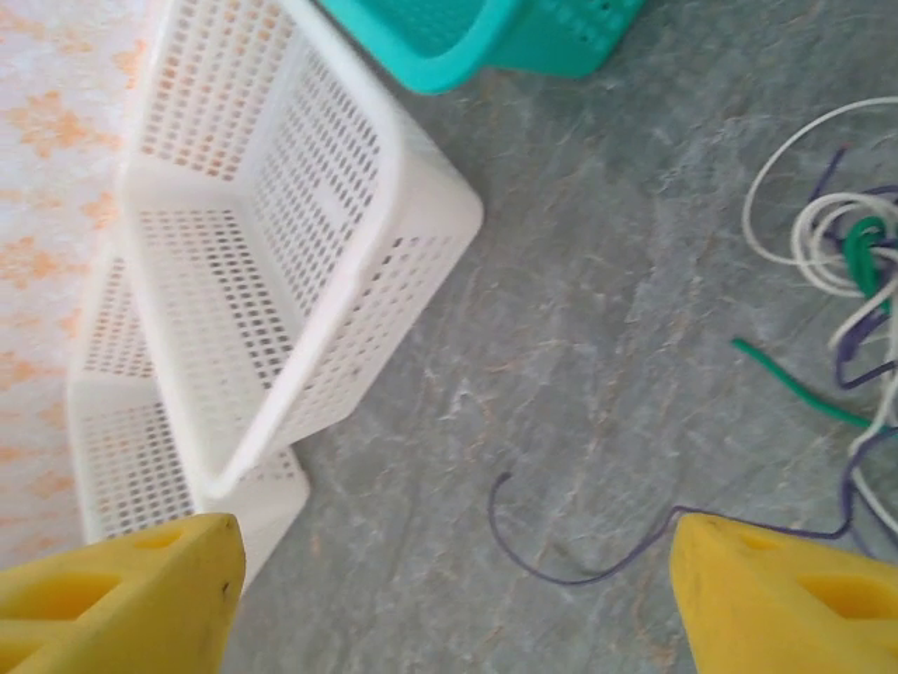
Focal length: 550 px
| side offset from the gripper to the teal basket at column 431, row 42 (inches) | left 0.4 |
| fingertips to the white basket at column 298, row 221 (inches) | 16.0 |
| the teal basket at column 431, row 42 along-axis offset from the jaw tips (inches) | 7.3 |
